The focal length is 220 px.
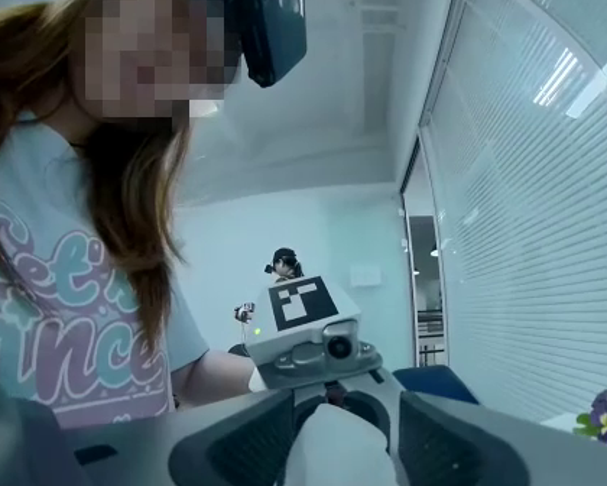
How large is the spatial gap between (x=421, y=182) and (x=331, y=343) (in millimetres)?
2137

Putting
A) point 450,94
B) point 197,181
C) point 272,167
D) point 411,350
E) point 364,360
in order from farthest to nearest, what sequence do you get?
point 197,181 > point 272,167 > point 411,350 > point 450,94 > point 364,360

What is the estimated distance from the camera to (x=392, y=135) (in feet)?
7.20

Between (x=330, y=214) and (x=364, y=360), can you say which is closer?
(x=364, y=360)

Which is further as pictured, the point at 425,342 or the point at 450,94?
the point at 425,342

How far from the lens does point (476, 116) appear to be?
694mm

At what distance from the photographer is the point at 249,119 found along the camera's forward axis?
268.9cm

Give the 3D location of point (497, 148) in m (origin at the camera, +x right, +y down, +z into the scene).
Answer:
(0.653, -0.373, 0.577)

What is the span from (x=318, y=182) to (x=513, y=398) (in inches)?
98.26

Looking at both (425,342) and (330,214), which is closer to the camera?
(425,342)

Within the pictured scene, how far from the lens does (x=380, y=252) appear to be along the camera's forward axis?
205.6 cm

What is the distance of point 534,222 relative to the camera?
417 millimetres

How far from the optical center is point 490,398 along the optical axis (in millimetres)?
489

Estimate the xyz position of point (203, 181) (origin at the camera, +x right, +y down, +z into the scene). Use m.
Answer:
(-1.429, -0.893, 3.101)

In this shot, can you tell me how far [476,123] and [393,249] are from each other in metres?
1.46

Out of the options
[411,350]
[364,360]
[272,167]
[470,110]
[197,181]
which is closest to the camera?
[364,360]

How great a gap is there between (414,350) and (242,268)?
6.630ft

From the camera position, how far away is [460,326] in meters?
0.83

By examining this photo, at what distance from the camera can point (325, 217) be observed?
235.4cm

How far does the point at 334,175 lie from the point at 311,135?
75.2cm

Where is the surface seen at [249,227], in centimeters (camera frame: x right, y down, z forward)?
(-63.5, -18.4, 261.6)

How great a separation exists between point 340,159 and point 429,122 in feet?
4.50

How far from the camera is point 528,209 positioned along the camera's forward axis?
17.45 inches
